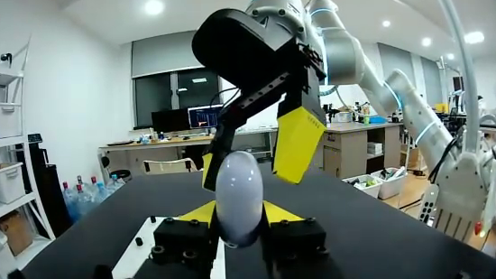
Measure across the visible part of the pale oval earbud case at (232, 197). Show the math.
Actual size ≈ 2.5 cm
Edges: (215, 197), (262, 199)
Apparent size = √((262 - 215)² + (199 - 197)²) = 47 px
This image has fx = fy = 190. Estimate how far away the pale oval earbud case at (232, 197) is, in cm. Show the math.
Distance from the camera = focal length × actual size / apparent size = 190 × 2.5 / 47 = 10.1 cm
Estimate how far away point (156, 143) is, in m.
2.16
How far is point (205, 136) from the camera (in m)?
2.34
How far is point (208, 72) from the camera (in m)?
3.04
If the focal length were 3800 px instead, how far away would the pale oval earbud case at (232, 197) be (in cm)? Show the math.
Distance from the camera = focal length × actual size / apparent size = 3800 × 2.5 / 47 = 202.1 cm
